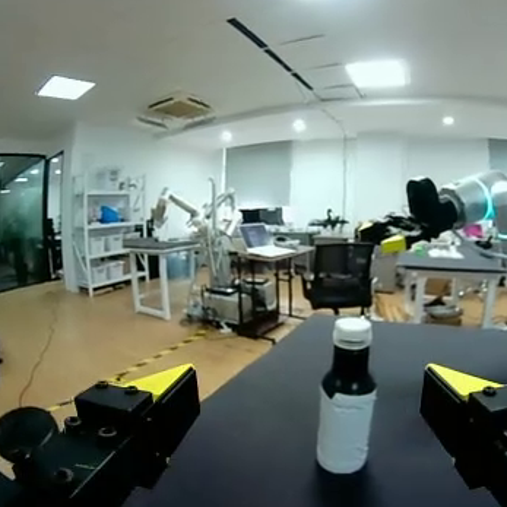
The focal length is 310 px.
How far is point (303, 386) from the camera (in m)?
0.52
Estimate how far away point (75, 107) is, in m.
2.86
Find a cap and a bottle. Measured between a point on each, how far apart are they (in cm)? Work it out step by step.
Cap: at (354, 329), depth ≈ 29.9 cm
Bottle: at (347, 387), depth ≈ 29.8 cm
Gap in the image plane ≈ 6.5 cm
Depth gap = 29.9 - 29.8 = 0.1 cm
Distance = √(gap in the image plane² + depth gap²) = √(6.5² + 0.1²) = 6.5 cm
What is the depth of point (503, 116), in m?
2.91
